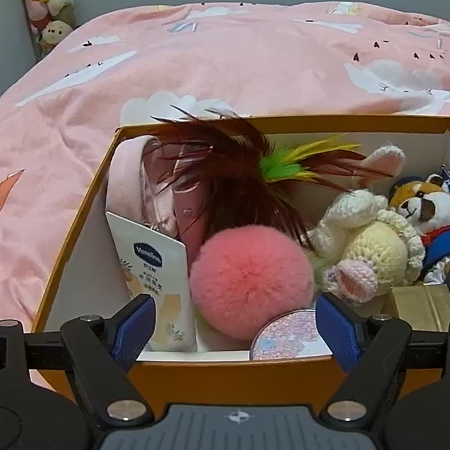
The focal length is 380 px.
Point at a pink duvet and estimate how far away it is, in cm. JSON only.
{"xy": [236, 58], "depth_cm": 48.4}
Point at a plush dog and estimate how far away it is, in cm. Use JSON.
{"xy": [432, 223], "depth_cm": 27.9}
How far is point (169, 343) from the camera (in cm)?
24.3
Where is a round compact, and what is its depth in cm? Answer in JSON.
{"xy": [287, 341], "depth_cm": 22.1}
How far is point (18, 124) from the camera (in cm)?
44.2
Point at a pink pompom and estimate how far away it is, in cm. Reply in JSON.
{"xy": [251, 278], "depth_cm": 23.5}
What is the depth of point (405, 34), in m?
0.73
